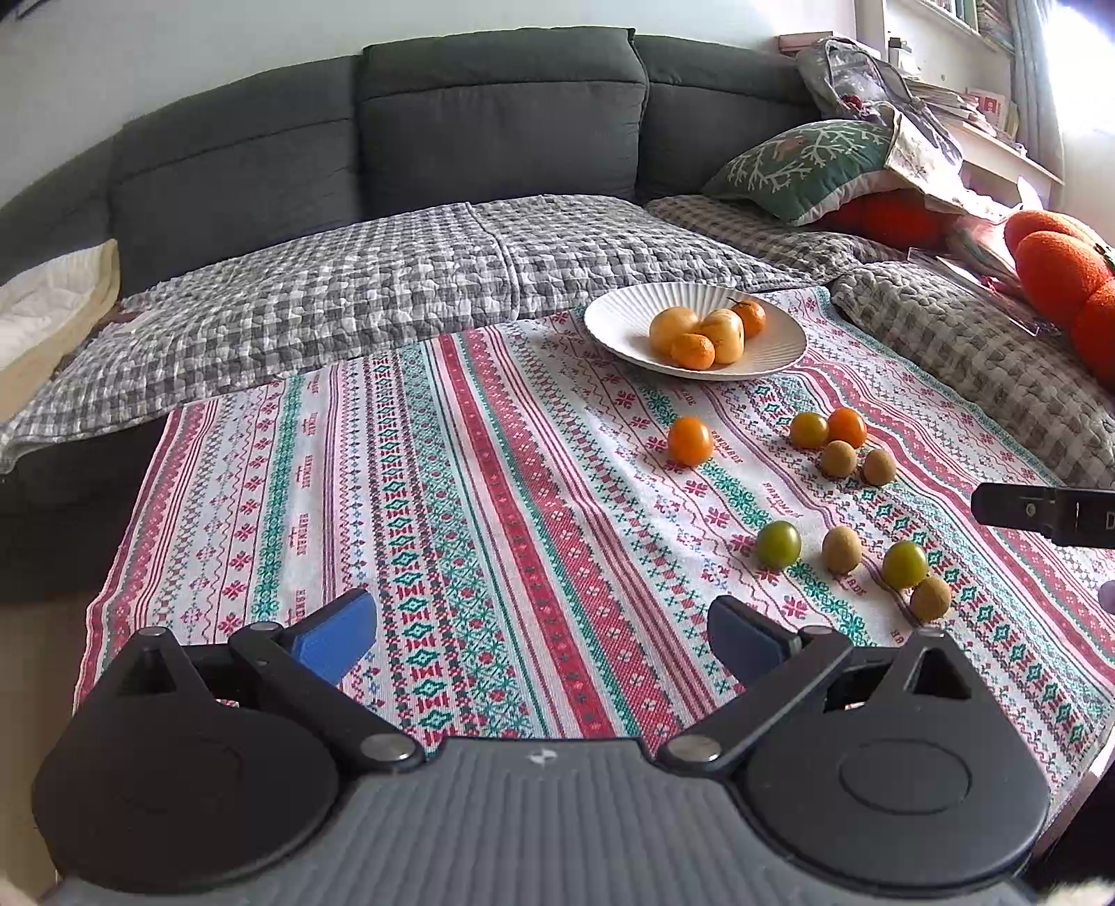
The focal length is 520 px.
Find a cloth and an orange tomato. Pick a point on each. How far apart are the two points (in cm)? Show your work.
Cloth: pixel (493, 479), depth ≈ 36.0 cm
Orange tomato: pixel (690, 444), depth ≈ 35.5 cm
Offset in the image plane ≈ 14.0 cm
Depth offset = 36.0 - 35.5 = 0.5 cm
Straight-line distance = sqrt(offset in the image plane^2 + depth offset^2) = sqrt(14.0^2 + 0.5^2) = 14.0 cm
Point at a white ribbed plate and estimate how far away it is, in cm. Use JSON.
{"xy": [621, 316], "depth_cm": 50.7}
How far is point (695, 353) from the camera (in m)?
0.430
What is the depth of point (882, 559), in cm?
27.6
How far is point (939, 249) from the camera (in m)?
0.608
